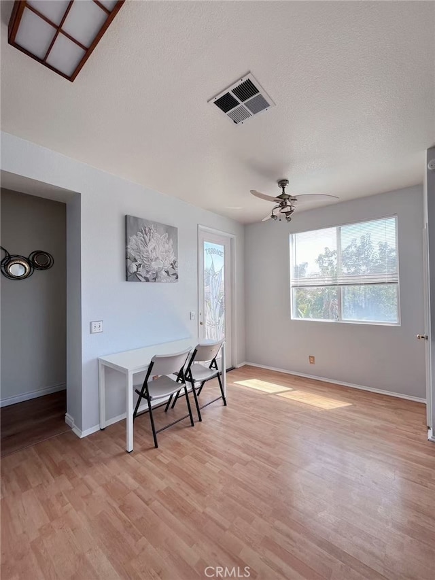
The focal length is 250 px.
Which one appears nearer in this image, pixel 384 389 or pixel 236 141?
pixel 236 141

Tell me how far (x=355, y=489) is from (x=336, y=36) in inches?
108

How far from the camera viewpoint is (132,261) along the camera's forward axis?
283 cm

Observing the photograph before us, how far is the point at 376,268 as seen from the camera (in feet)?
11.1

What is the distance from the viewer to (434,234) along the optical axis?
2297 millimetres

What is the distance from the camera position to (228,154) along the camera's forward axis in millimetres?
2289

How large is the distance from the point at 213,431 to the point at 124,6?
304 cm

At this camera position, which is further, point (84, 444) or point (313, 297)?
point (313, 297)

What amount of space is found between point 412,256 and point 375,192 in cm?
97

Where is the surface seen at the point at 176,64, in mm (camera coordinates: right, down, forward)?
(-232, -1274, 1394)

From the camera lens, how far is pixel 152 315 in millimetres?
3082

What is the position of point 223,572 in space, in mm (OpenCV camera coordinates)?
(32, 1392, 1218)

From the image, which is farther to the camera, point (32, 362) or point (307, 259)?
point (307, 259)

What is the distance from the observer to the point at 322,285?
386cm

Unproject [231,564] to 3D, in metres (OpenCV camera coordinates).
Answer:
(0.07, 1.39, 1.25)

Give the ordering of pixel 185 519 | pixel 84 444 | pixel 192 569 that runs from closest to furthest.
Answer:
pixel 192 569 → pixel 185 519 → pixel 84 444

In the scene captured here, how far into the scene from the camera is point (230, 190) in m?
3.13

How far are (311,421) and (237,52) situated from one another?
10.2 feet

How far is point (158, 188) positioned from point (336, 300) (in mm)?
2988

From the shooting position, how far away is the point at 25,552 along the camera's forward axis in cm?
132

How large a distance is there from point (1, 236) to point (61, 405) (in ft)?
7.43

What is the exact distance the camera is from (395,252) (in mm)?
3248

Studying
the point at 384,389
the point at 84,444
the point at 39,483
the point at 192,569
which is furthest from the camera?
the point at 384,389
